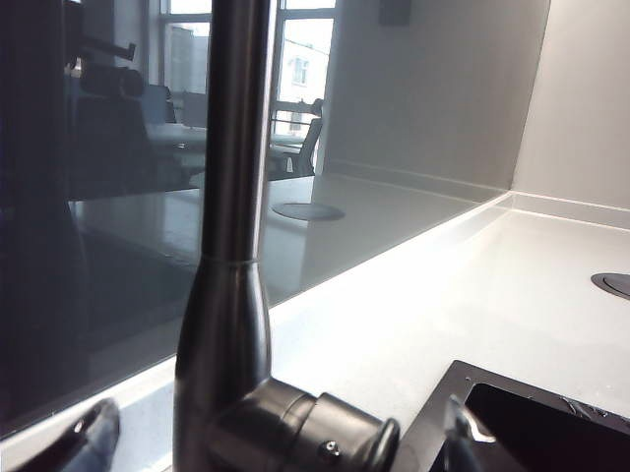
**Find out if the round cover at (614, 285) is farther than 430 mm from the camera
Return a boolean.**
true

**What's the depth of pixel (254, 144) in this frame in mm?**
approximately 168 mm

**Are the camera and pixel (280, 356) separated by more than 200 mm? Return a boolean.**
true

**I need the actual distance from the round cover at (614, 285) to pixel (238, 92), not the on-screen one. [mm]**
approximately 731 mm

